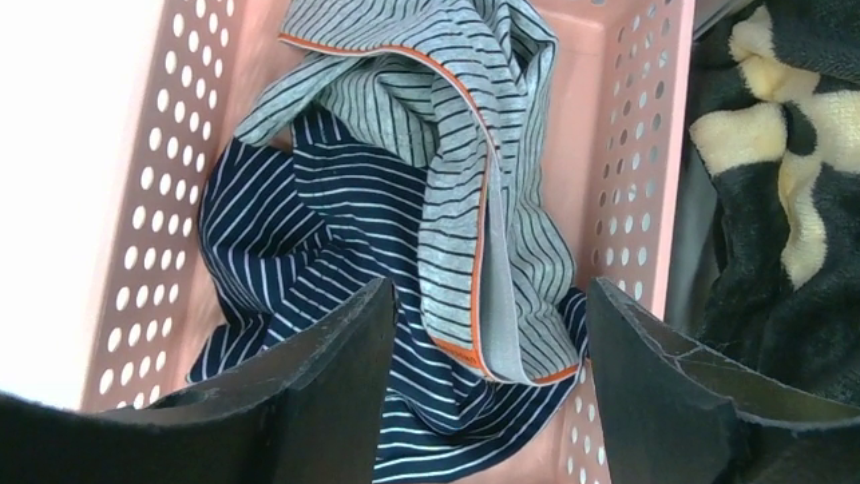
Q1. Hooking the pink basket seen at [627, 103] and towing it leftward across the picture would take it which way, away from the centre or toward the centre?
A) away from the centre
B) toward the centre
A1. B

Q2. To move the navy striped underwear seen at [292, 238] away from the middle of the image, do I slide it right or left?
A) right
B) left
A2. B

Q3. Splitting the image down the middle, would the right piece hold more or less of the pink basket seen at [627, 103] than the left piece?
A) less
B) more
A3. B

